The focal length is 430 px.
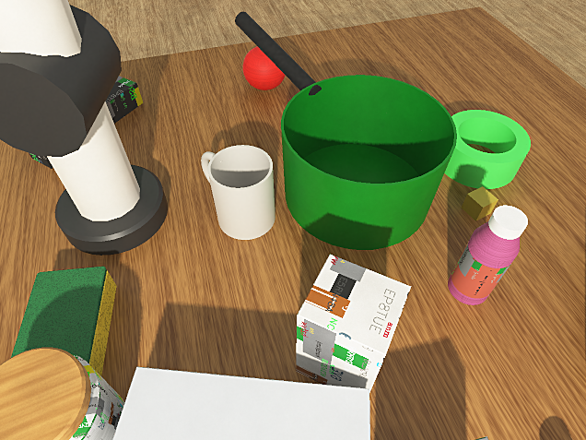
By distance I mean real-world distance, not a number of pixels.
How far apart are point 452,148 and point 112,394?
409 millimetres

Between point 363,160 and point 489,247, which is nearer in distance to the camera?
point 489,247

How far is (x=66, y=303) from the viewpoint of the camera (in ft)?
1.408

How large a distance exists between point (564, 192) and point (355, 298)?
41.1 cm

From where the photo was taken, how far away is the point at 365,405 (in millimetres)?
335

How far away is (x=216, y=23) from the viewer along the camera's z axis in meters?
2.263

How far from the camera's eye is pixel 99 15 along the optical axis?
2323mm

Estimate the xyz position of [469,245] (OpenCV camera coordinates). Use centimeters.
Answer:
(17.7, 2.6, 42.9)

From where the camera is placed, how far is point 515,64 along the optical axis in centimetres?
78.5

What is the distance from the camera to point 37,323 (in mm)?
416

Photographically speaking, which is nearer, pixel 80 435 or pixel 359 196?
pixel 80 435

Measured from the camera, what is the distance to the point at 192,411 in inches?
13.07

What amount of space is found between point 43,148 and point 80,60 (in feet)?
0.294

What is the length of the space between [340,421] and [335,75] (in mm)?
600

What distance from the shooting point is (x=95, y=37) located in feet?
1.311

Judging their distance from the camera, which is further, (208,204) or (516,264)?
(208,204)

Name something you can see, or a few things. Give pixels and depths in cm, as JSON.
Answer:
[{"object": "mug", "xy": [245, 203], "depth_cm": 47.9}, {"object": "pot", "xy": [360, 149], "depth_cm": 63.0}, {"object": "sponge", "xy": [69, 314], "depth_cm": 42.2}, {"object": "cube", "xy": [479, 203], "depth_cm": 53.3}]

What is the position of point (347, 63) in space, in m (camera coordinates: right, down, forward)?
(0.101, -0.288, 0.788)
